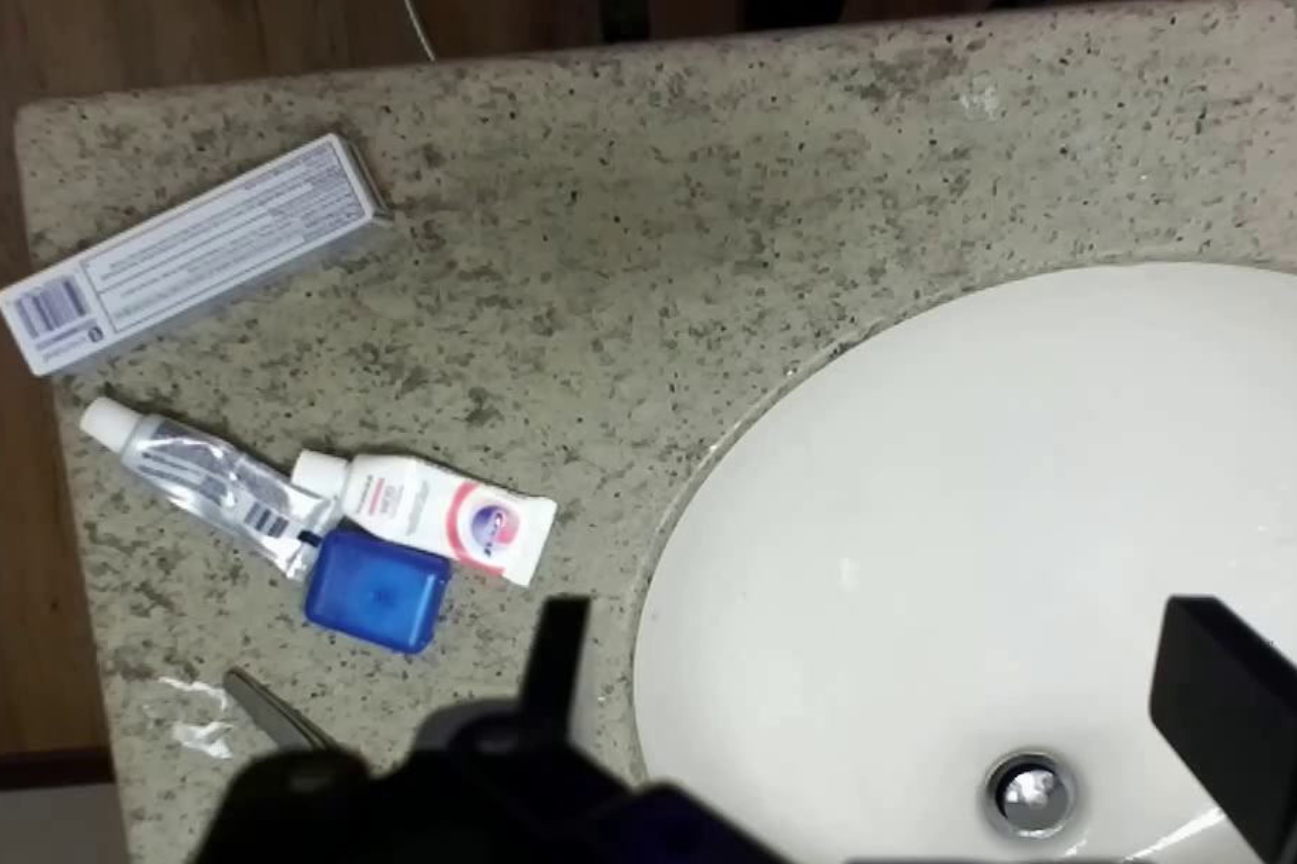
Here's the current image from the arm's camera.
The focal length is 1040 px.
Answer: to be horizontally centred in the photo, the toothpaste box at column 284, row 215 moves right.
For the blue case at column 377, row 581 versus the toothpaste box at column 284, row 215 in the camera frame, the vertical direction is down.
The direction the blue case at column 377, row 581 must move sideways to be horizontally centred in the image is right.
